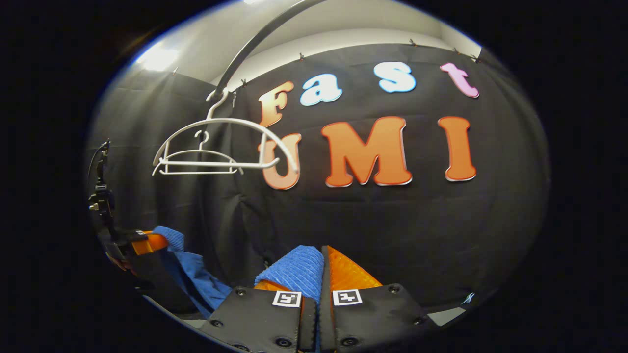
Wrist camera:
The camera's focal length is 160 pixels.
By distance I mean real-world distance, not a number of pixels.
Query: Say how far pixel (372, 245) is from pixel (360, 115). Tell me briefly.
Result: I get 69 cm.
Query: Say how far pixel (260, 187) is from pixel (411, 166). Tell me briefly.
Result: I get 91 cm.
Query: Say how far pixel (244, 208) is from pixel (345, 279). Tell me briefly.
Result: I get 119 cm.
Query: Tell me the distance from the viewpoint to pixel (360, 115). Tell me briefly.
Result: It's roughly 62 cm from the lens.
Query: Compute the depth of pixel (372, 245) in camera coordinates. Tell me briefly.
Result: 66 cm, roughly.
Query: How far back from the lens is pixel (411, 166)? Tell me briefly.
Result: It's roughly 55 cm from the lens.
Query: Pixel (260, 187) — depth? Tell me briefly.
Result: Estimated at 102 cm.
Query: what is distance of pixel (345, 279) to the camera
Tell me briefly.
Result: The camera is 7 cm from pixel (345, 279).
